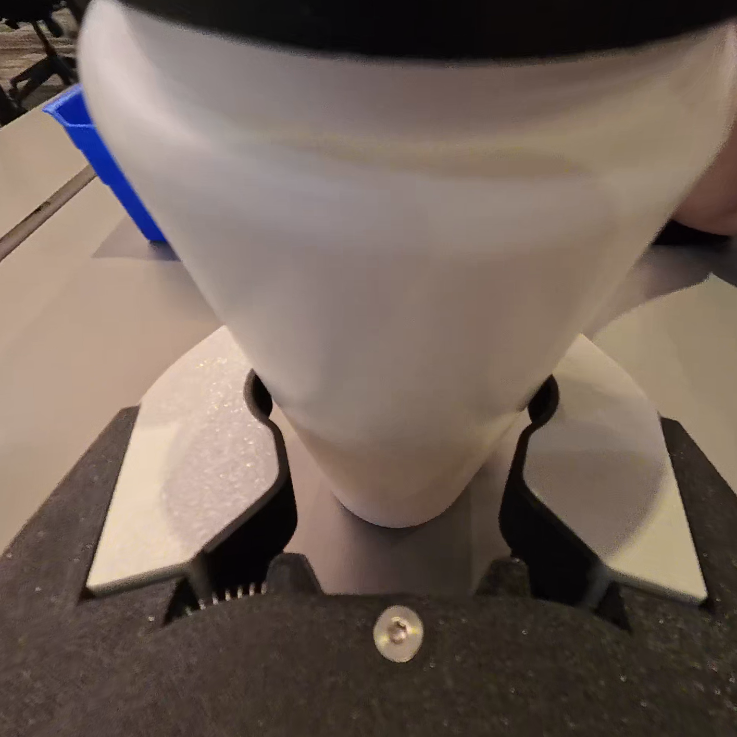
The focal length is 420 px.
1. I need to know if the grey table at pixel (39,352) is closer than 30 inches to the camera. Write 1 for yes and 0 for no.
1
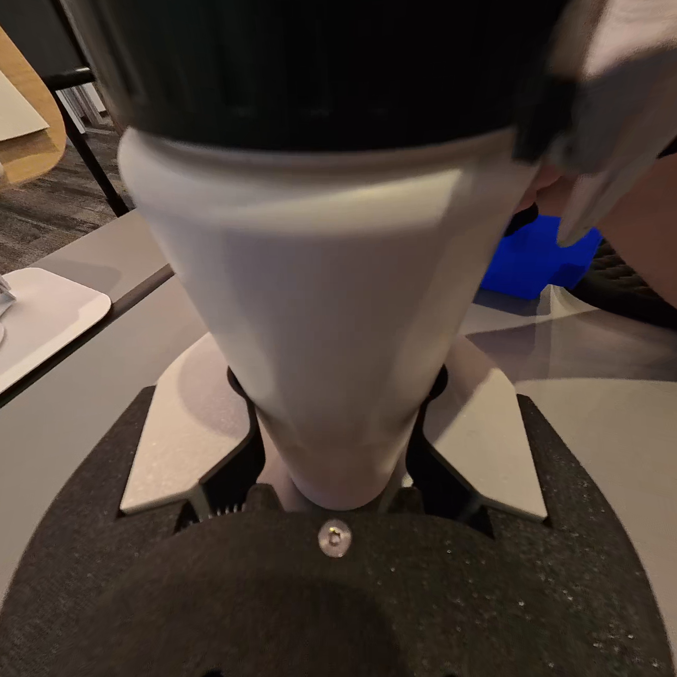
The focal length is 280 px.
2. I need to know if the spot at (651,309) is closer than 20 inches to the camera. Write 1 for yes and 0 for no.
1
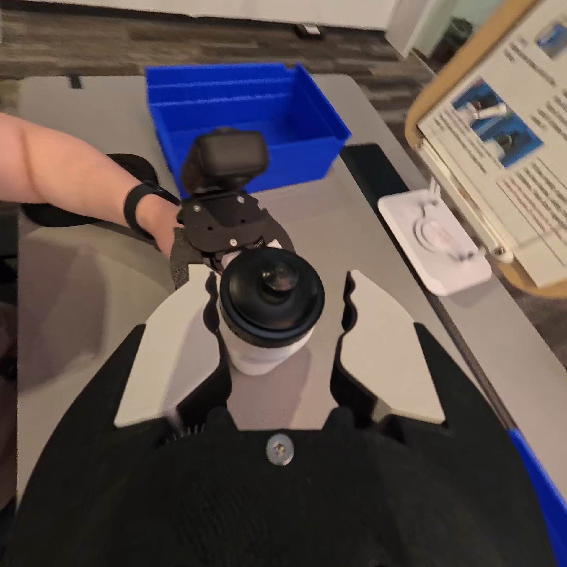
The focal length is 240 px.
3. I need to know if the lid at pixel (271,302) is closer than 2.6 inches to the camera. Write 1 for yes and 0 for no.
0
